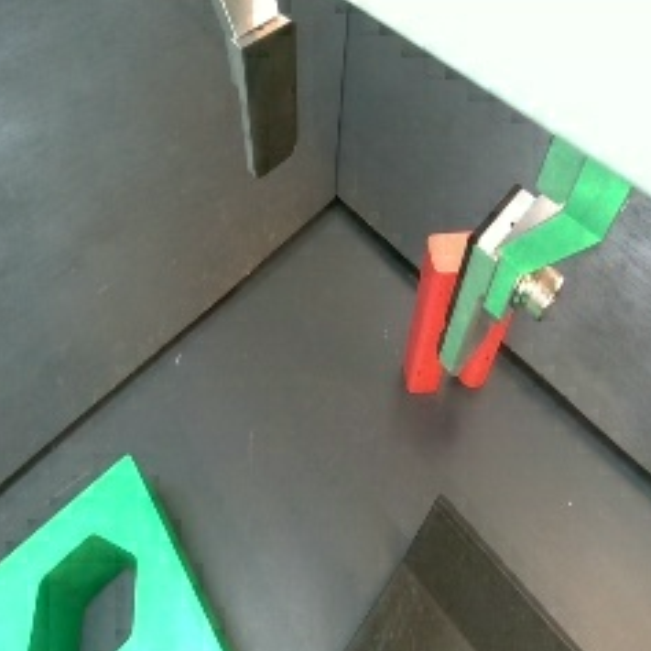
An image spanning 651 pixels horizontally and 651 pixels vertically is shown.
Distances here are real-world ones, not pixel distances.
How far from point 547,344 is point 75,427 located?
34.8 centimetres

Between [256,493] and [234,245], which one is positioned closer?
[256,493]

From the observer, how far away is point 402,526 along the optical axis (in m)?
0.278

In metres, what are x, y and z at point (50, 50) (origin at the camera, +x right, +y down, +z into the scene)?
(-0.186, -0.139, 0.288)

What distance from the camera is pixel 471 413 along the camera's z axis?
0.316 m

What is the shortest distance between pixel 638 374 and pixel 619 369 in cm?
1.1

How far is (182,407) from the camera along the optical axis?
318 millimetres

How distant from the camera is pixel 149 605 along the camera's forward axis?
211 millimetres

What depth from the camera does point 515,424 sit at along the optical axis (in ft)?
1.021

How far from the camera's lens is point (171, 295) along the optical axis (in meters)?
0.336

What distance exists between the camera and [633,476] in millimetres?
293

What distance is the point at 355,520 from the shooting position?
280mm

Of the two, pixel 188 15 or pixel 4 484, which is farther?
pixel 188 15

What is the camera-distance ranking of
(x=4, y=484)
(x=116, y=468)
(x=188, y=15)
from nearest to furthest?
(x=116, y=468), (x=4, y=484), (x=188, y=15)

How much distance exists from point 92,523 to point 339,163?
0.984 feet

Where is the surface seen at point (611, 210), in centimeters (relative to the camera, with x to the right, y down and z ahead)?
(5.9, -1.8, 8.8)

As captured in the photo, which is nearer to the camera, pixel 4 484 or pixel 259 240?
pixel 4 484

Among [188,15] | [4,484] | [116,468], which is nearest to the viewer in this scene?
[116,468]

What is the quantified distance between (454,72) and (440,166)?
0.058 metres

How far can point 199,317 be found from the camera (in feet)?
1.157

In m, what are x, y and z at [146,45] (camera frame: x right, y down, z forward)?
(-0.133, -0.157, 0.319)

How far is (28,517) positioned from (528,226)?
0.322 metres

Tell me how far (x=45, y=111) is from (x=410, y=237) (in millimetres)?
280
